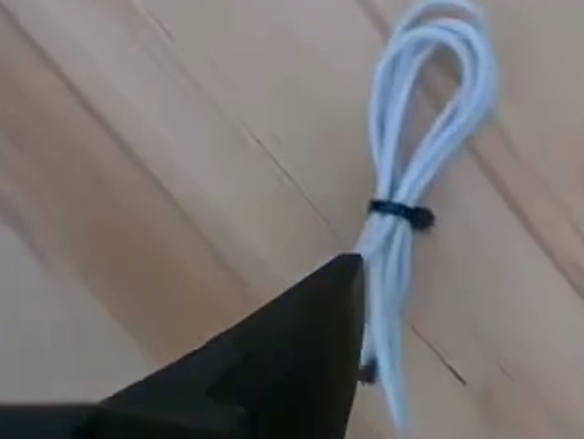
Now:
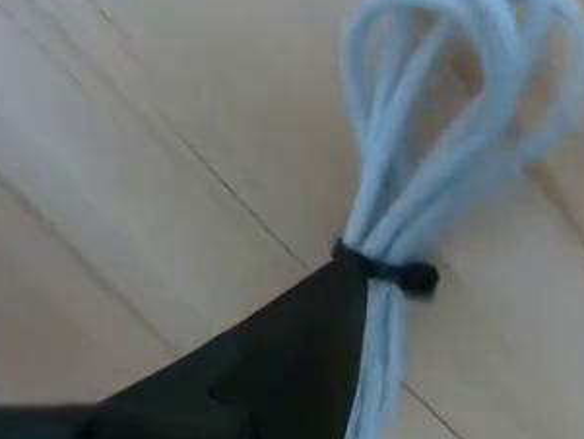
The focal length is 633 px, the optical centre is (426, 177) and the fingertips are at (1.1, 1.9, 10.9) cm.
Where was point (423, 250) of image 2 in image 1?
[419, 200]
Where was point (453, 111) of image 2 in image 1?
[427, 114]
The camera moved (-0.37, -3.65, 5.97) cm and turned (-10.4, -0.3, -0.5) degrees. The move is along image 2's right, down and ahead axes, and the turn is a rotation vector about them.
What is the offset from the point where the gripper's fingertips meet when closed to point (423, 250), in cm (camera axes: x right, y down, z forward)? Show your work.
Same point in image 1: (419, 200)
Lens distortion: small
With the camera's turn undone = (419, 200) rotated by (10.4, 0.3, 0.5) degrees = (423, 84)
Shift in y = 84 - 250 = -166 px
Pixels from centre = 84 - 177 = -93 px
Depth = (focal length * move down - pixels from centre * move ahead) / shift = (633 * (-3.65) - (-93) * 5.97) / (-166) = (-2310.45 - (-555.21)) / (-166) = -1755.24 / (-166) = 10.6 cm
Right of the camera = (x - centre x) * depth / focal length = (423 - 426) * 10.6 / 633 = -0.1 cm
Down from the camera = (y - centre y) * depth / focal length = (250 - 177) * 10.6 / 633 = 1.2 cm
From the fingertips = (right, down, depth) - fingertips = (-0.1, 1.2, 10.6) - (1.1, 1.9, 10.9) = (-1.2, -0.7, -0.3) cm
Is that point where the fingertips would close? yes
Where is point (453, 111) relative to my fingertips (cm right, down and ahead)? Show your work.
Same point in image 1: (427, 114)
Lens distortion: small
With the camera's turn undone = (427, 114) rotated by (10.4, 0.3, 0.5) degrees = (432, -5)
Shift in y = -5 - 111 = -116 px
Pixels from centre = -5 - 177 = -182 px
Depth = (focal length * move down - pixels from centre * move ahead) / shift = (633 * (-3.65) - (-182) * 5.97) / (-116) = (-2310.45 - (-1086.54)) / (-116) = -1223.91 / (-116) = 10.6 cm
Right of the camera = (x - centre x) * depth / focal length = (453 - 426) * 10.6 / 633 = 0.5 cm
Down from the camera = (y - centre y) * depth / focal length = (111 - 177) * 10.6 / 633 = -1.1 cm
From the fingertips = (right, down, depth) - fingertips = (0.5, -1.1, 10.6) - (1.1, 1.9, 10.9) = (-0.6, -3.0, -0.3) cm
Is that point where the fingertips would close? no
